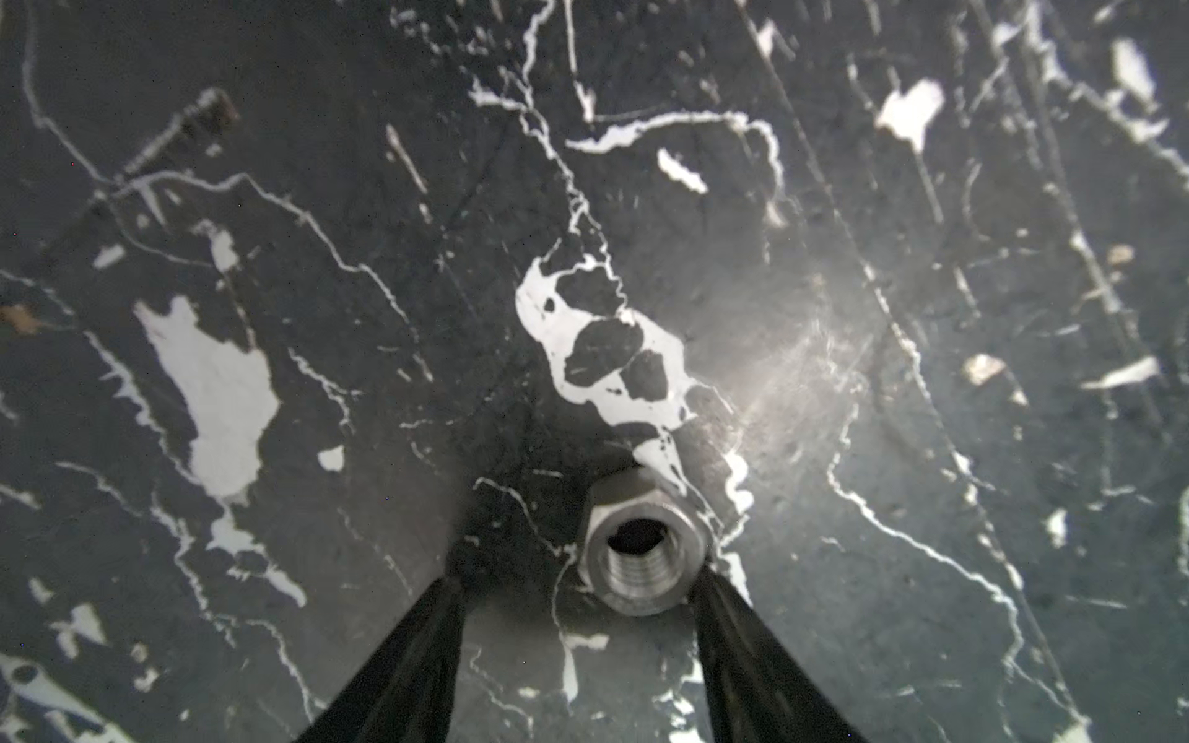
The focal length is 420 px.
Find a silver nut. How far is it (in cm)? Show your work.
Position in the image: (646, 532)
Endpoints: (581, 531), (706, 554)
Size in the image = sqrt((706 - 581)^2 + (554 - 531)^2) = 127 px
Actual size ≈ 2.6 cm
Depth = focal length * actual size / size in the image = 420 * 2.6 / 127 = 8.6 cm
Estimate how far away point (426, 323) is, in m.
0.082
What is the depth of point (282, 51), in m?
0.072
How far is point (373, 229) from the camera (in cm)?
7.8
